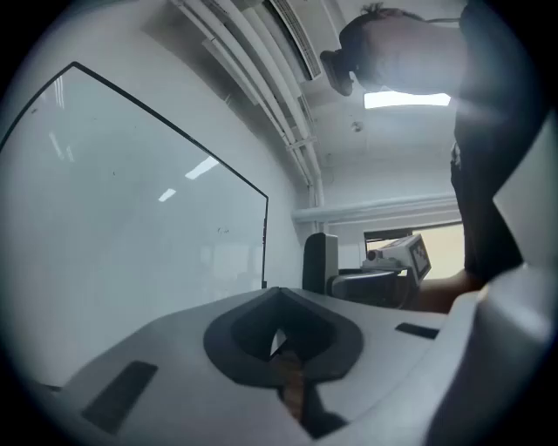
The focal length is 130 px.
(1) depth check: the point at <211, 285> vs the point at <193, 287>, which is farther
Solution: the point at <211, 285>
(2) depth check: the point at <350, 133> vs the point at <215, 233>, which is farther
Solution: the point at <350, 133>
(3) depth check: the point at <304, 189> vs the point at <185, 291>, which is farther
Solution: the point at <304, 189>
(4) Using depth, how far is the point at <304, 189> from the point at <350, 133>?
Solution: 132.6 centimetres
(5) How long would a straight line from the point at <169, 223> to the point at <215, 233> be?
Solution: 19.5 centimetres
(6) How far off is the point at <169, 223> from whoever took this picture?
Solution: 35.7 centimetres
